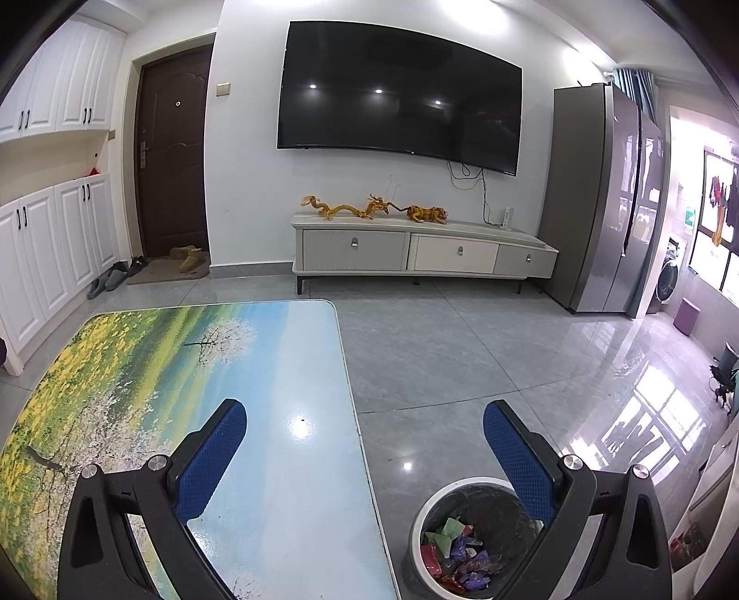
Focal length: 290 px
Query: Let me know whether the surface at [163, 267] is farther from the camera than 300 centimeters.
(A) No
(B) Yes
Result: A
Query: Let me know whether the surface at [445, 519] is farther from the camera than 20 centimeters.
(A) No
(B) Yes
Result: B
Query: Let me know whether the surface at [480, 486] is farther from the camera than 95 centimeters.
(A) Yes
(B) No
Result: B
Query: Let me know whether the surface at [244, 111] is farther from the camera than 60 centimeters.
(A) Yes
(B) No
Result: A
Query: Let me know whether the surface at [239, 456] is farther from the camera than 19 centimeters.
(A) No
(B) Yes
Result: B
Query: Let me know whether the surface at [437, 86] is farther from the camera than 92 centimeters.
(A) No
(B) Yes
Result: B
